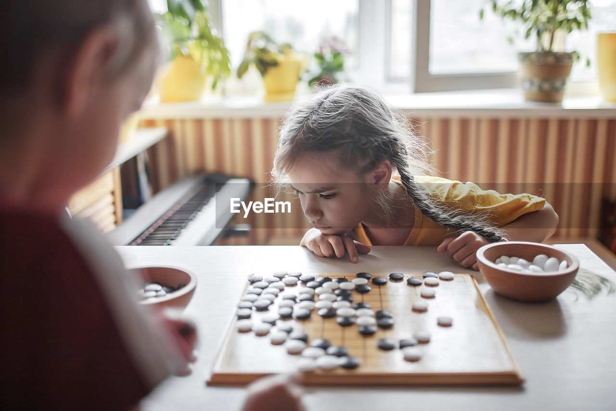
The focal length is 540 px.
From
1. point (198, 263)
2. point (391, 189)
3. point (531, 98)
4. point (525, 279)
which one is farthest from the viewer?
point (531, 98)

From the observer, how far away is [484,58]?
2.46 metres

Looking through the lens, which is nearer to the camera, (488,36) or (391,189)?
(391,189)

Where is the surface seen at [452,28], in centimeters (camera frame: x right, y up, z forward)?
(63, 77, 237)

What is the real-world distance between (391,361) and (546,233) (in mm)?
742

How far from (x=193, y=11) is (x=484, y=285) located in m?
1.79

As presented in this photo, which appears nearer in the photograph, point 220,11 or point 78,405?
point 78,405

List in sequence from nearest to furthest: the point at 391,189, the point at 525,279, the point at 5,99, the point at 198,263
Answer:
the point at 5,99 < the point at 525,279 < the point at 198,263 < the point at 391,189

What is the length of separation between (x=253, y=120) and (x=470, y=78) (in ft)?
3.25

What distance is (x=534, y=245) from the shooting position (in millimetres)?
919

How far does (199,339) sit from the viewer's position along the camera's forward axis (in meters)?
0.73

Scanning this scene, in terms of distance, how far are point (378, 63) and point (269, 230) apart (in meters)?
0.97

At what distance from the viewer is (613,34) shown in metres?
2.22

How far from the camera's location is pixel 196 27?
2.45 m

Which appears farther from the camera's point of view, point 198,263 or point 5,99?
point 198,263

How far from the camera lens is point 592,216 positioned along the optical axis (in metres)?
2.43

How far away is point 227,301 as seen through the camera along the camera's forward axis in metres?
0.85

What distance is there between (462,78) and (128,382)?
2.26m

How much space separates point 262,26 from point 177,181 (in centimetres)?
87

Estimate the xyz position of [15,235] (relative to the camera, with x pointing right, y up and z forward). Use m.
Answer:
(-0.22, -0.02, 0.41)

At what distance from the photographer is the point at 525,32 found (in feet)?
7.70

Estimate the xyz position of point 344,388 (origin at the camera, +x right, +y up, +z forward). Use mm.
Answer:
(42, -206, 614)

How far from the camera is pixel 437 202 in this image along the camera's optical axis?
1301mm
